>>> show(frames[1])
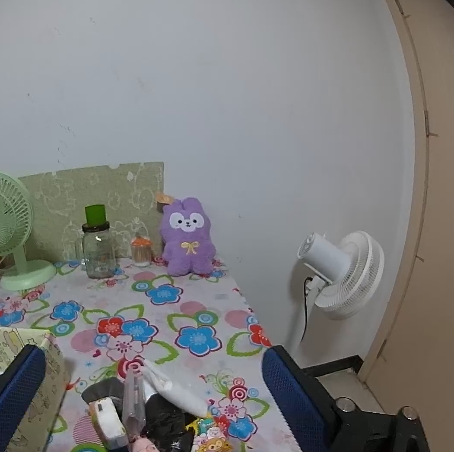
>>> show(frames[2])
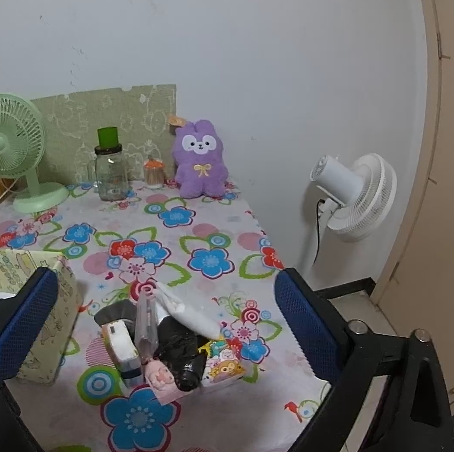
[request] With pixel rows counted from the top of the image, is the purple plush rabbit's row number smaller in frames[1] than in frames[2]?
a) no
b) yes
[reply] a
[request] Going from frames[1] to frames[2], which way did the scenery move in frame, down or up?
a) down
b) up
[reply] b
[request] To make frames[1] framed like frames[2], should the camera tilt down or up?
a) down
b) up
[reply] a
